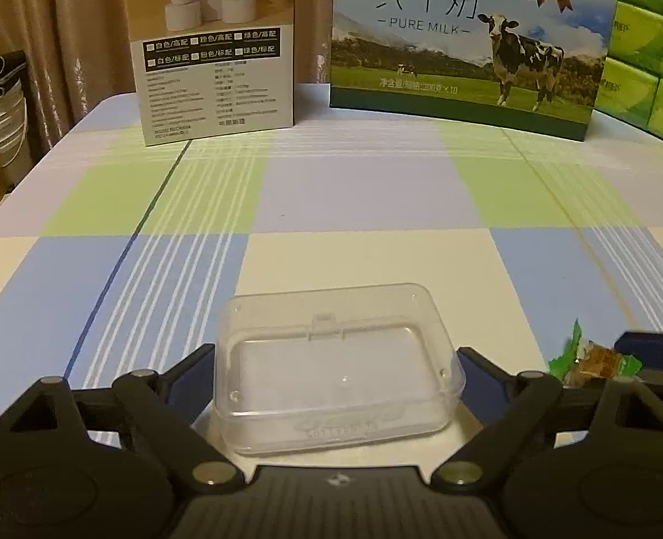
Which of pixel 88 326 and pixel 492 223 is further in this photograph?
pixel 492 223

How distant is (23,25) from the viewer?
86.7 cm

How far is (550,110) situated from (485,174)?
141mm

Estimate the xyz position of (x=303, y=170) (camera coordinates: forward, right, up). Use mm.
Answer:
(298, -20, 72)

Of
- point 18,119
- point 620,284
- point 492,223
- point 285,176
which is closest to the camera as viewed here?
point 620,284

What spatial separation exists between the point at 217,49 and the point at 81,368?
25.2cm

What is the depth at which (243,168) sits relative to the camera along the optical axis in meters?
0.299

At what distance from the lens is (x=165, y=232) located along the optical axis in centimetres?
24.2

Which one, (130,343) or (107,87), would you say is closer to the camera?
(130,343)

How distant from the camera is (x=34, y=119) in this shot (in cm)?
104.9

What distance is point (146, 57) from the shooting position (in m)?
0.276

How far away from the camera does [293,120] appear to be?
0.353 m

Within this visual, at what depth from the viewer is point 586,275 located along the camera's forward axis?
0.221 meters

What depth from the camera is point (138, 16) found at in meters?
0.253

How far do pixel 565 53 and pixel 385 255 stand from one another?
0.946 feet

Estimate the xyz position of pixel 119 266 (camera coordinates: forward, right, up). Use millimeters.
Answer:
(217, -120, 1)

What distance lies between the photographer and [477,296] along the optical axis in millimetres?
208

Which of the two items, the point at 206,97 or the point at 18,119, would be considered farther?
the point at 18,119

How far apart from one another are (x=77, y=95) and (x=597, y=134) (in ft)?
4.532

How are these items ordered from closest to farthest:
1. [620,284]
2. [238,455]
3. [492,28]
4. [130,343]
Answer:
[238,455] < [130,343] < [620,284] < [492,28]

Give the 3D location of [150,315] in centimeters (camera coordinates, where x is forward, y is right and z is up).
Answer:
(19.3, -8.9, -2.3)

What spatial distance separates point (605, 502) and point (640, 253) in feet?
0.864

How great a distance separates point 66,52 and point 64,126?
9.88 inches
